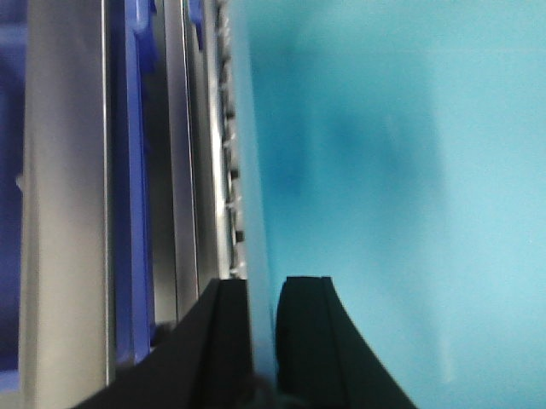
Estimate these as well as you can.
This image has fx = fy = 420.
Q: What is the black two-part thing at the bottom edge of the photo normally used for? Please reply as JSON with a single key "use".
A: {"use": "gripping and picking up objects"}
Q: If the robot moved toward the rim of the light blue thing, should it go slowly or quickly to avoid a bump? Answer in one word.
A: Slowly
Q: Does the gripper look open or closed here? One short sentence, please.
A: The gripper looks closed, or very nearly so.
Q: What's the camera depth reading for pixel (x=496, y=389)?
A: About 0.190 meters from the camera.
Q: does pixel (x=113, y=262) exceed 0.38 meters in distance from the camera
Return a boolean.
A: false
Q: What is the Euclidean distance between pixel (x=280, y=119) and the spot at (x=384, y=170)?
A: Somewhere around 0.058 meters.
Q: What's the camera depth reading for the spot at (x=384, y=170)?
A: Approximately 0.206 meters.
